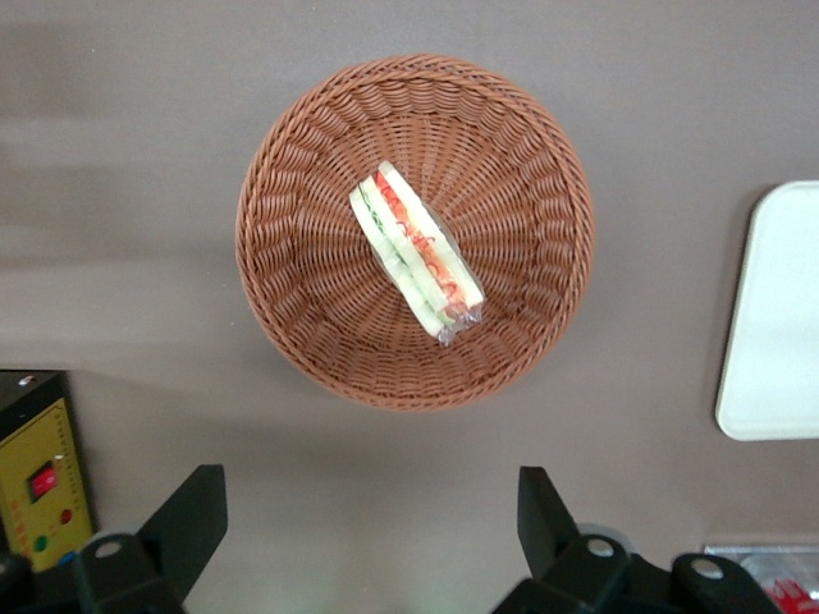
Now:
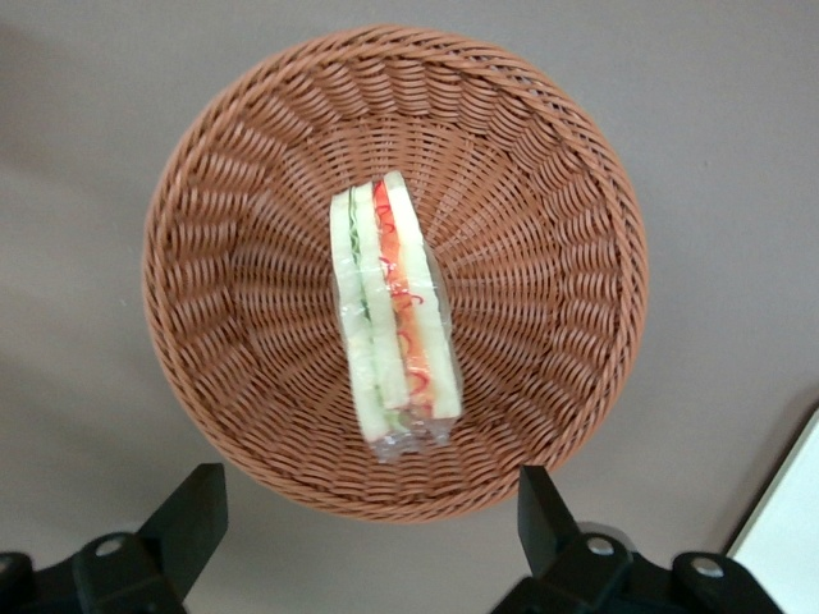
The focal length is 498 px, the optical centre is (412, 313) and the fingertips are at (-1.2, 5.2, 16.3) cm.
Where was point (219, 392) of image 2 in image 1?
[323, 356]
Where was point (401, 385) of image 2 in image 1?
[440, 294]
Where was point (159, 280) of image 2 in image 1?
[259, 294]
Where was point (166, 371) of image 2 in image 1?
[285, 353]
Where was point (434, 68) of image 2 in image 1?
[384, 83]
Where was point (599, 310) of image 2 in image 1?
[559, 201]
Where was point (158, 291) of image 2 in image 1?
[260, 301]
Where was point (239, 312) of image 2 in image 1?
[314, 299]
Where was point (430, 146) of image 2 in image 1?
[401, 134]
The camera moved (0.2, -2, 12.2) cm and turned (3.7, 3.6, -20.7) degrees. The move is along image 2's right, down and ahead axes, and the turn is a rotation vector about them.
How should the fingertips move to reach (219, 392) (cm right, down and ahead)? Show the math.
Match in image 1: (323, 356)
Lens distortion: small
Corrected for the turn = (323, 356) rotated by (-3.7, -3.6, 20.7) degrees = (275, 348)
Parallax in x = 275 - 219 = 56 px
Pixels from centre = 275 - 412 = -137 px
Depth = (focal length · move right - pixels from centre · move ahead) / parallax = (498 · 0.2 - (-137) · 12.2) / 56 = (99.6 - (-1671.4)) / 56 = 1771 / 56 = 31.6 cm
Right of the camera = (x - centre x) · depth / focal length = (219 - 412) · 31.6 / 498 = -12.2 cm
Down from the camera = (y - centre y) · depth / focal length = (392 - 313) · 31.6 / 498 = 5.0 cm
Offset = (right, down, depth) - fingertips = (-12.2, 5.0, 31.6) - (-1.2, 5.2, 16.3) = (-11.0, -0.2, 15.3) cm
Between the fingers? no
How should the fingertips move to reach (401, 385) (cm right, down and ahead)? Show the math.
Match in image 1: (440, 294)
Lens distortion: small
Corrected for the turn = (440, 294) rotated by (-3.7, -3.6, 20.7) degrees = (408, 331)
Parallax in y = 331 - 385 = -54 px
Pixels from centre = 331 - 313 = 18 px
Depth = (focal length · move down - pixels from centre · move ahead) / parallax = (498 · (-2) - 18 · 12.2) / (-54) = (-996 - 219.6) / (-54) = -1215.6 / (-54) = 22.5 cm
Right of the camera = (x - centre x) · depth / focal length = (401 - 412) · 22.5 / 498 = -0.5 cm
Down from the camera = (y - centre y) · depth / focal length = (385 - 313) · 22.5 / 498 = 3.3 cm
Offset = (right, down, depth) - fingertips = (-0.5, 3.3, 22.5) - (-1.2, 5.2, 16.3) = (0.7, -1.9, 6.2) cm
Between the fingers? no
